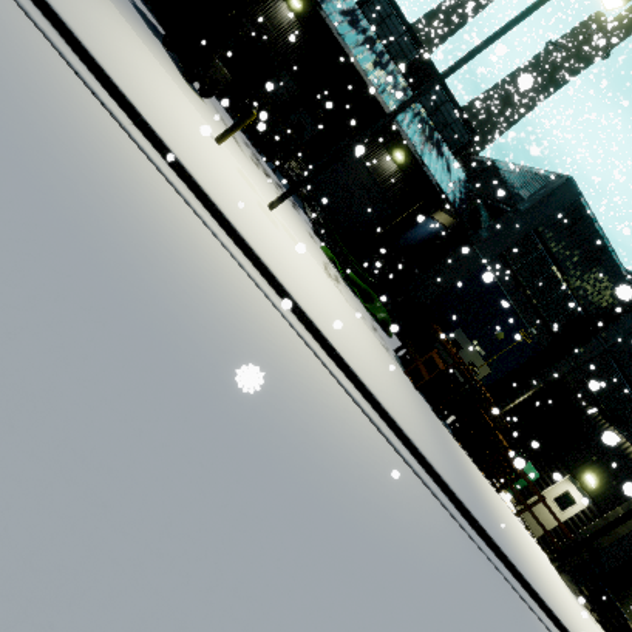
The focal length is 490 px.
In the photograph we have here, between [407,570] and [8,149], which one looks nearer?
[8,149]

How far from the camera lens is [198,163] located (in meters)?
8.52

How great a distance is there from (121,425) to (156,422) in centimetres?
36

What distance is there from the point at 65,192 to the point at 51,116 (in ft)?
4.34

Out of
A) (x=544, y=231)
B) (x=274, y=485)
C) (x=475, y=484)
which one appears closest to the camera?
(x=274, y=485)

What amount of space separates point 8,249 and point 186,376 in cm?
168

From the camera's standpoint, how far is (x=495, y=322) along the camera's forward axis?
75.5 ft

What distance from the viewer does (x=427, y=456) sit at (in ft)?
32.8

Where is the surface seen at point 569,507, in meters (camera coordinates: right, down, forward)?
(9.58, 7.06, 19.46)

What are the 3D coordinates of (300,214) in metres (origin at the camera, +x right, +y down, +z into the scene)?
(-0.62, -4.30, 19.98)

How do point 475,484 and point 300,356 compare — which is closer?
point 300,356

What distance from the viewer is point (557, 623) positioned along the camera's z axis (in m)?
12.0

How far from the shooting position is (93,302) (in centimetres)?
374

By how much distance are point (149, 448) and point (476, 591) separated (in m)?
7.04

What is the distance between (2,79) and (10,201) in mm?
1903

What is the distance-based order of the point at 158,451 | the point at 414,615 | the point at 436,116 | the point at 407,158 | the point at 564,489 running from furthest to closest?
the point at 436,116 → the point at 407,158 → the point at 564,489 → the point at 414,615 → the point at 158,451

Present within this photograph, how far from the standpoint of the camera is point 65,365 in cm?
312

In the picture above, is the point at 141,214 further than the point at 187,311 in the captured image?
Yes

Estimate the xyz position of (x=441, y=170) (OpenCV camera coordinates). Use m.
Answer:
(6.04, -7.09, 22.98)

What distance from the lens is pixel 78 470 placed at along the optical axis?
2767 mm

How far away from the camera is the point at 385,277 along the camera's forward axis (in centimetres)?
2559

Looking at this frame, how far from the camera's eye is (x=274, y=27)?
2378 centimetres

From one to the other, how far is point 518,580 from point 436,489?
342 centimetres
